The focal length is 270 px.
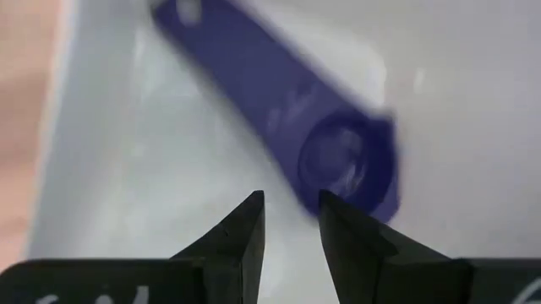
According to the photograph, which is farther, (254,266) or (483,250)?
(483,250)

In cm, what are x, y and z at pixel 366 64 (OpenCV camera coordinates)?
(5.7, -5.1, 15.6)

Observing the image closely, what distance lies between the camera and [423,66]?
6.60 inches

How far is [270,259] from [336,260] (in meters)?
0.064

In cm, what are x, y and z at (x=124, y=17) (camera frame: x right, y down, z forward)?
(-5.9, -5.6, 11.2)

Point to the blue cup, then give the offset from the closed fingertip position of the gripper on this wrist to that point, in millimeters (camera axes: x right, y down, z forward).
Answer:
(339, 152), offset (29, -19, 38)

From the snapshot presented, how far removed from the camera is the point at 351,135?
149 millimetres

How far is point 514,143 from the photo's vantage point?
0.207 meters

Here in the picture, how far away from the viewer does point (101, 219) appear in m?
0.116

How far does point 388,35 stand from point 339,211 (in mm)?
122

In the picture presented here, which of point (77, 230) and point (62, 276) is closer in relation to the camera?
point (62, 276)

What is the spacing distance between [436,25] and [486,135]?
89 millimetres

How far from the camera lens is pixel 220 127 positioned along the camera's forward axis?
13.1 cm

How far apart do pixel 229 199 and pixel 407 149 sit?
11.6cm

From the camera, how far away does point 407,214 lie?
17.4cm

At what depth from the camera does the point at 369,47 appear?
0.508 ft

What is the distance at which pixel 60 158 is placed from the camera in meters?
0.108

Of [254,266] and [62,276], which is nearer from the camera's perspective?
[62,276]
